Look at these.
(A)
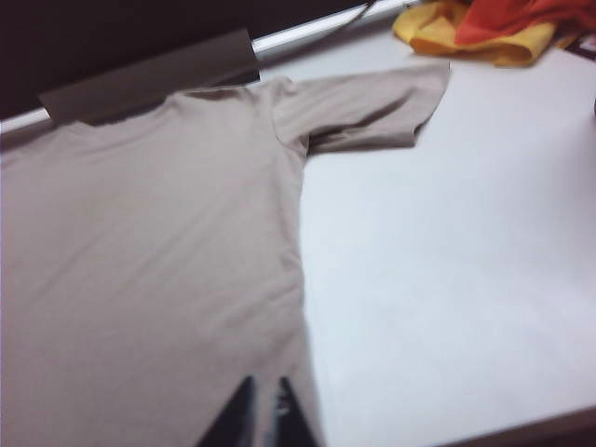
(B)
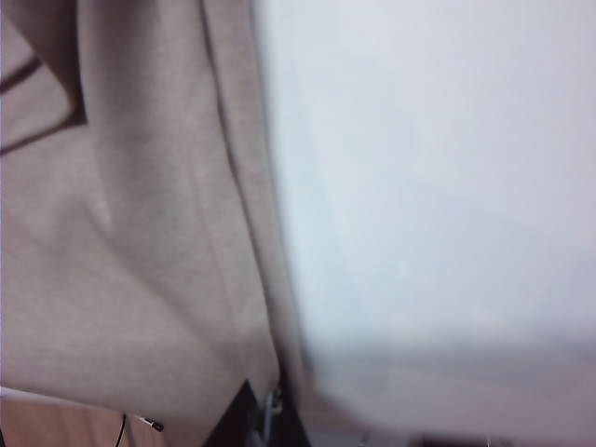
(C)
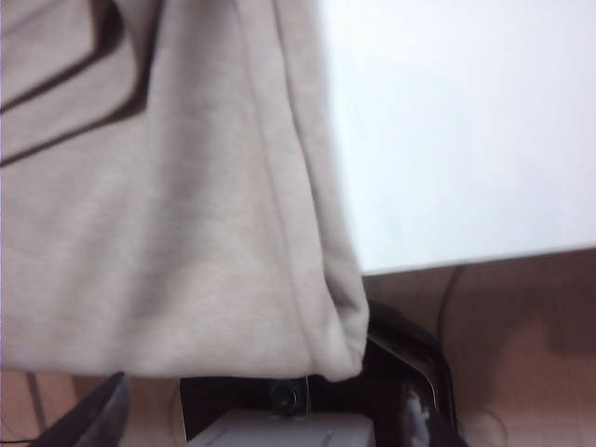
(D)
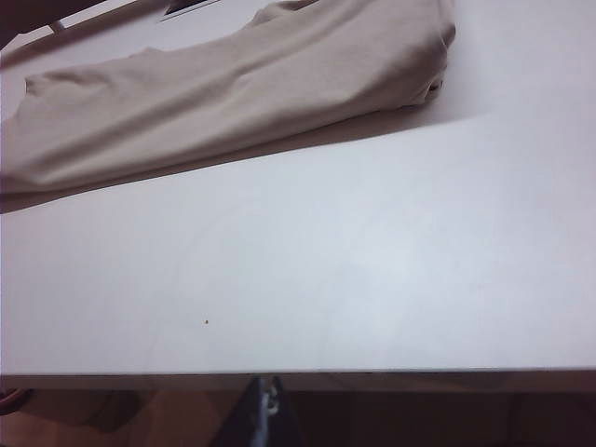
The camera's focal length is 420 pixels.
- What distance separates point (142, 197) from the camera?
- 361 millimeters
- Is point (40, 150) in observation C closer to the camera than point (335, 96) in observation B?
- no
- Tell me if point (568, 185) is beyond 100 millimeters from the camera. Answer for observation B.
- no
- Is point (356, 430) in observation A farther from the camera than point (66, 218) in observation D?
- no
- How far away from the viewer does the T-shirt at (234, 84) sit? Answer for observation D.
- 412 millimeters
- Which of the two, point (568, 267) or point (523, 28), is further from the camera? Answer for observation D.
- point (523, 28)
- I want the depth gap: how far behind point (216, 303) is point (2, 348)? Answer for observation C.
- 30 millimeters
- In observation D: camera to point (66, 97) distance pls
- 500 millimeters
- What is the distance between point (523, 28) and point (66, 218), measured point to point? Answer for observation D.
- 410 millimeters
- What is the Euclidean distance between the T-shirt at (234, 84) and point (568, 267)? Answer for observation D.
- 327 millimeters
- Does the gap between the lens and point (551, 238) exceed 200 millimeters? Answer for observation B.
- no
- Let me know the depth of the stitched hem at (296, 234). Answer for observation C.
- 122 millimeters
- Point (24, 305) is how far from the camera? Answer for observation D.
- 324 millimeters
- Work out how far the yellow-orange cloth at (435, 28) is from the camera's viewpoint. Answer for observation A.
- 618 millimeters
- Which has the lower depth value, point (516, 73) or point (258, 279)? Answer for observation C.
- point (516, 73)
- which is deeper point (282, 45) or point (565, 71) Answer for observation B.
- point (282, 45)
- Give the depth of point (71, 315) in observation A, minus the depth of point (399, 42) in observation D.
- 63 millimeters
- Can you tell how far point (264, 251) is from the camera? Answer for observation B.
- 109 millimeters
